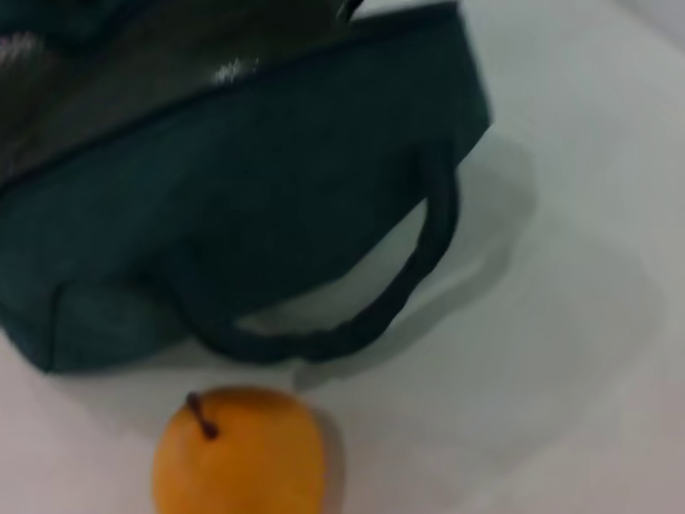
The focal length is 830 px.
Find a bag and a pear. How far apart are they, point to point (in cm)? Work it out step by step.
Bag: pixel (202, 167), depth ≈ 28.6 cm
Pear: pixel (239, 473), depth ≈ 32.2 cm
Gap in the image plane ≈ 11.5 cm
Depth gap = 32.2 - 28.6 = 3.6 cm
Straight-line distance = √(gap in the image plane² + depth gap²) = √(11.5² + 3.6²) = 12.1 cm
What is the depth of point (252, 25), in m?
0.292
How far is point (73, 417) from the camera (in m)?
0.405
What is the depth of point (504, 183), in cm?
47.4
